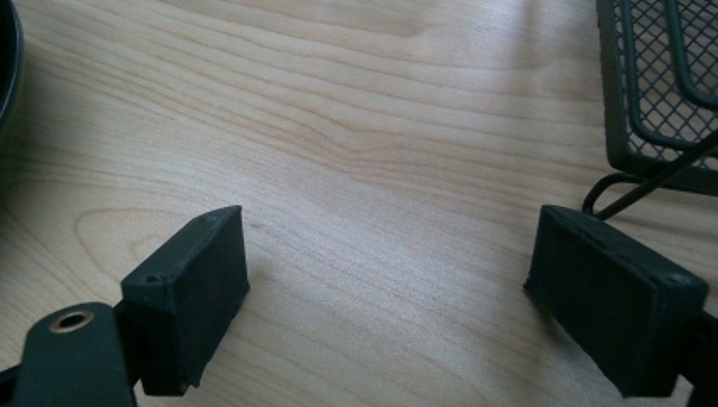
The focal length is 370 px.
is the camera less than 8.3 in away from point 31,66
Yes.
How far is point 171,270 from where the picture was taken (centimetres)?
6.1 cm, roughly.
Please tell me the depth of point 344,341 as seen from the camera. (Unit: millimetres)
Depth: 94 mm.
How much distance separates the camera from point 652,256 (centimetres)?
Roughly 6.2 cm.
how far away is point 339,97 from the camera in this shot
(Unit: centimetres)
Point 339,97 sits about 13.4 cm away.
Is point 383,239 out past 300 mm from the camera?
No.
